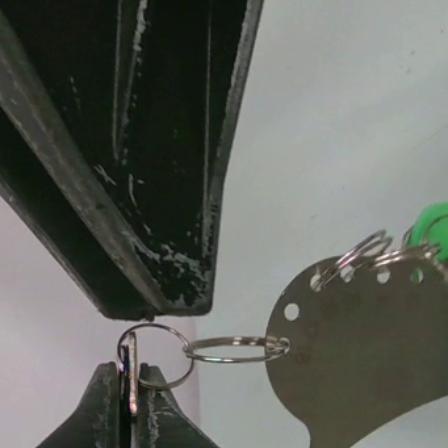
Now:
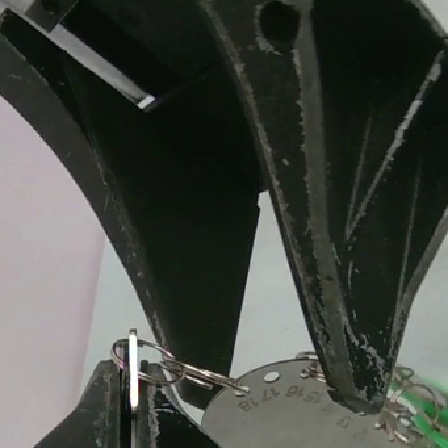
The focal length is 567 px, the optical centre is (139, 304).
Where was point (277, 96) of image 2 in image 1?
moved
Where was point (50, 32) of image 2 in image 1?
moved
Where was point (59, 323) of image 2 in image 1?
hidden
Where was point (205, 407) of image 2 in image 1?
moved
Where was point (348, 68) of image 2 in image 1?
moved
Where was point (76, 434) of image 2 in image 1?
on the gripper
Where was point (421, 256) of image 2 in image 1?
moved
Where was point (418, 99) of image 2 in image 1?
moved
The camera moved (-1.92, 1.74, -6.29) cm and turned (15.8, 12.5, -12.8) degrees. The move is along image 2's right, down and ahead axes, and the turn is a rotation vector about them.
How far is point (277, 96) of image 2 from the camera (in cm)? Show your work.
In image 1: it moved, so can't triangulate
Depth ≈ 11.1 cm
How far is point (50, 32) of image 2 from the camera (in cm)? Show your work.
In image 1: it moved, so can't triangulate
Depth ≈ 14.7 cm
